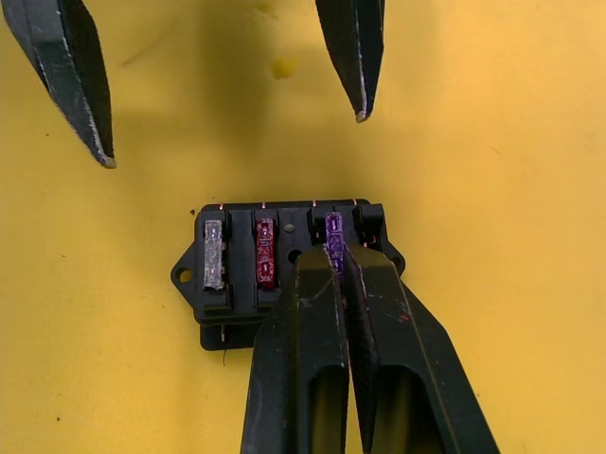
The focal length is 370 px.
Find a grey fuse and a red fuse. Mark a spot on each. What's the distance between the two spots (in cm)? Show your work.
Grey fuse: at (213, 254), depth ≈ 11.7 cm
Red fuse: at (265, 253), depth ≈ 12.0 cm
Gap in the image plane ≈ 1.6 cm
Depth gap = 12.0 - 11.7 = 0.3 cm
Total distance = sqrt(gap in the image plane^2 + depth gap^2) = sqrt(1.6^2 + 0.3^2) = 1.6 cm
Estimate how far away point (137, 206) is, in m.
0.135
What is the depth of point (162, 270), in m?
0.130
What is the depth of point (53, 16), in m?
0.085
